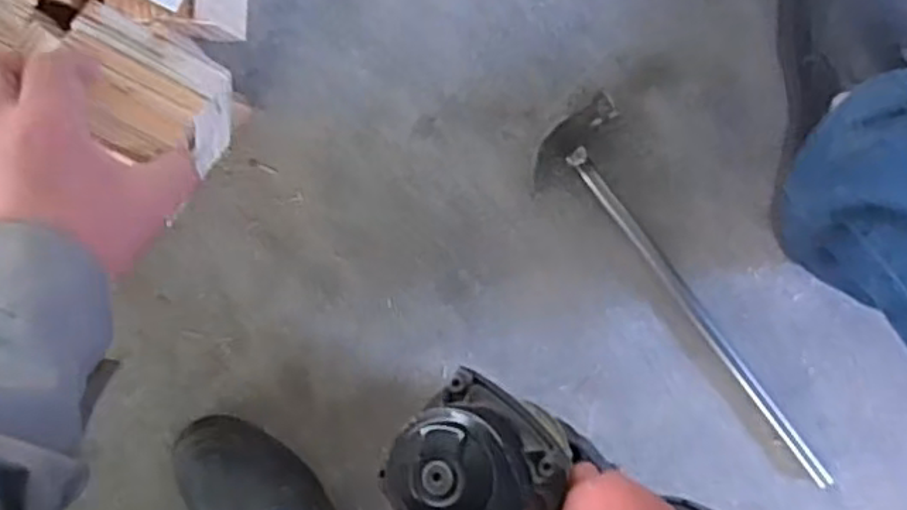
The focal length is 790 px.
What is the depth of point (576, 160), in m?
0.630
